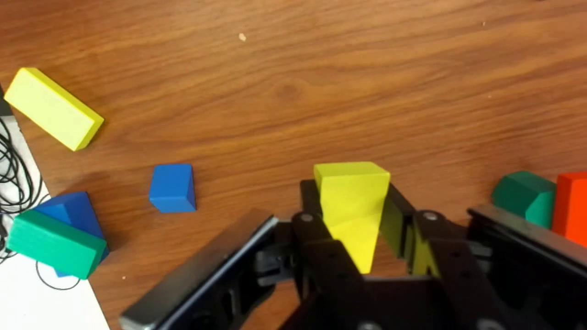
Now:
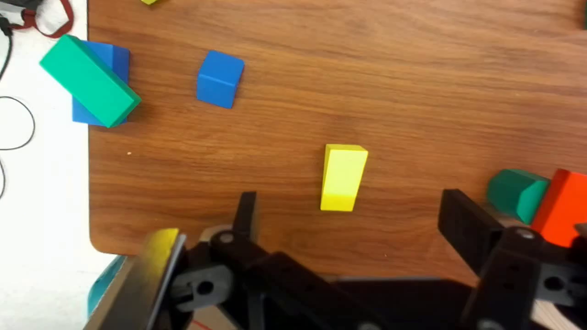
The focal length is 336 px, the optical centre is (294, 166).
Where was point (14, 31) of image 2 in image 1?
out of view
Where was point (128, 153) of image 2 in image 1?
[123, 277]
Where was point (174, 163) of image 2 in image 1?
[166, 274]
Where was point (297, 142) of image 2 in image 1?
hidden
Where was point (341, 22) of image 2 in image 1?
[268, 94]
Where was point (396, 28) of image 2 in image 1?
[326, 78]
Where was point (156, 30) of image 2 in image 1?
[101, 166]
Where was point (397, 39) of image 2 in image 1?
[332, 89]
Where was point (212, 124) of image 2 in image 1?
[185, 230]
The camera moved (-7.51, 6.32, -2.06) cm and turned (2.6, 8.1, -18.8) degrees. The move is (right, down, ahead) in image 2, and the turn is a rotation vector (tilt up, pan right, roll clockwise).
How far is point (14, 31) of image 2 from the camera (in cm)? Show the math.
In image 1: out of view, so can't triangulate
Depth ≈ 27.1 cm
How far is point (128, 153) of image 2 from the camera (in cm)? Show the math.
In image 1: (123, 277)
Lens distortion: small
Without the rotation = (123, 277) rotated by (-2.6, -8.1, 18.8) degrees = (22, 229)
Disparity in x = 22 − 128 = -106 px
Pixels from centre = 22 − 294 = -272 px
Depth = (focal length × move right − pixels from centre × move ahead) ÷ disparity = (336 × (-7.51) − (-272) × (-2.06)) ÷ (-106) = (-2523.36 − 560.32) ÷ (-106) = -3083.68 ÷ (-106) = 29.1 cm
